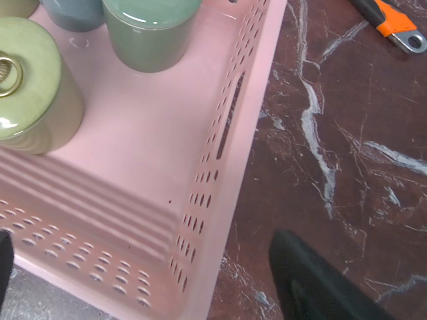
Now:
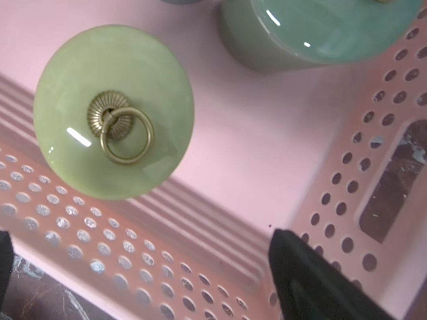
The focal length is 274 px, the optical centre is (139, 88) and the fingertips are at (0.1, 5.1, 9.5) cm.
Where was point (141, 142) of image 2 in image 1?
[13, 80]
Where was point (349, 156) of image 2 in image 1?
[214, 121]
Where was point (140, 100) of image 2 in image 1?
[14, 54]
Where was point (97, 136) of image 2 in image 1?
out of view
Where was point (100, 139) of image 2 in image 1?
out of view
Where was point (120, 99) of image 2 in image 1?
out of view
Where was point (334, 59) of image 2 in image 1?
[163, 26]
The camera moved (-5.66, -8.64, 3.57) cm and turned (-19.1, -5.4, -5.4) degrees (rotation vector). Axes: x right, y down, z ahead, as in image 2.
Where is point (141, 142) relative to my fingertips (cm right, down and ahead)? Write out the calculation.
In image 1: (13, 80)
Lens distortion: small
With the camera's turn undone = (13, 80) rotated by (19.1, 5.4, 5.4) degrees = (41, -25)
Parallax in y = -25 - 142 = -167 px
Pixels from centre = -25 - 88 = -113 px
Depth = (focal length · move down - pixels from centre · move ahead) / parallax = (274 · (-8.64) - (-113) · 3.57) / (-167) = (-2367.36 - (-403.41)) / (-167) = -1963.95 / (-167) = 11.8 cm
Right of the camera = (x - centre x) · depth / focal length = (141 - 139) · 11.8 / 274 = 0.1 cm
Down from the camera = (y - centre y) · depth / focal length = (142 - 88) · 11.8 / 274 = 2.3 cm
Offset = (right, down, depth) - fingertips = (0.1, 2.3, 11.8) - (0.1, 5.1, 9.5) = (0.0, -2.8, 2.3) cm
Between the fingers? no
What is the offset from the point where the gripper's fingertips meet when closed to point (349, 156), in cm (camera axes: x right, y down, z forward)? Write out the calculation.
In image 1: (214, 121)
Lens distortion: small
With the camera's turn undone = (214, 121) rotated by (19.1, 5.4, 5.4) degrees = (245, 37)
Parallax in y = 37 - 156 = -119 px
Pixels from centre = 37 - 88 = -51 px
Depth = (focal length · move down - pixels from centre · move ahead) / parallax = (274 · (-8.64) - (-51) · 3.57) / (-119) = (-2367.36 - (-182.07)) / (-119) = -2185.29 / (-119) = 18.4 cm
Right of the camera ≈ 14.1 cm
Down from the camera ≈ 4.3 cm
Offset = (right, down, depth) - fingertips = (14.1, 4.3, 18.4) - (0.1, 5.1, 9.5) = (14.0, -0.8, 8.9) cm
Between the fingers? no
